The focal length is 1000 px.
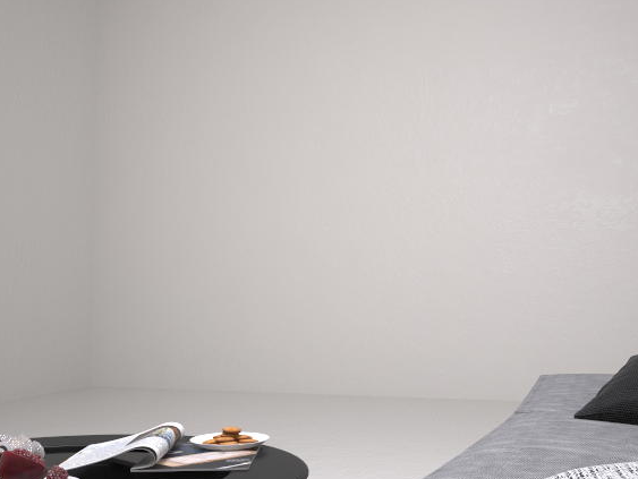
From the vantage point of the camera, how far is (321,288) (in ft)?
22.8

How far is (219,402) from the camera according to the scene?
6553 mm

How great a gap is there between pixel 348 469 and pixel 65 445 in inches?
84.9

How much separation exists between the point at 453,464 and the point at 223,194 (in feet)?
17.7

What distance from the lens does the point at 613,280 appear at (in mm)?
6161

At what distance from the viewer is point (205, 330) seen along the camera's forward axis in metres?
7.27

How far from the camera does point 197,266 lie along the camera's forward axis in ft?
24.0

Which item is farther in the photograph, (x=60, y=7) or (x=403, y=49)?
(x=60, y=7)

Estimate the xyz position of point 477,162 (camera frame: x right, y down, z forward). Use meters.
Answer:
(1.04, -0.51, 6.54)

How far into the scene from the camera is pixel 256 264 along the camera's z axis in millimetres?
7137

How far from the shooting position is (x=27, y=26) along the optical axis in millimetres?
6991

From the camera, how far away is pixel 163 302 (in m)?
7.41

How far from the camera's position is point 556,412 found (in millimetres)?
2547

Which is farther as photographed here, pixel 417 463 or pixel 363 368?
pixel 363 368

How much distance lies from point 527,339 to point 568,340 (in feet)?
0.87

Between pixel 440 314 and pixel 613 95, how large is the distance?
1.81m

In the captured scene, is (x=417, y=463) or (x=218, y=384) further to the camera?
(x=218, y=384)

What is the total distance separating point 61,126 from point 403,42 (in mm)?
2479

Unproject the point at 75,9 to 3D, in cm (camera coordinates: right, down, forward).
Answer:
(-173, -165, 745)

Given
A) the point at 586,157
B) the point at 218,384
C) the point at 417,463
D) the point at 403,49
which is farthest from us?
the point at 218,384

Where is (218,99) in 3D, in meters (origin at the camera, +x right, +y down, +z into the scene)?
(-0.71, -1.00, 7.30)

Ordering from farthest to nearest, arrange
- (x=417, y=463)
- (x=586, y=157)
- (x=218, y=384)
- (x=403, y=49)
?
(x=218, y=384)
(x=403, y=49)
(x=586, y=157)
(x=417, y=463)

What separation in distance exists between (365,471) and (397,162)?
2.96 metres
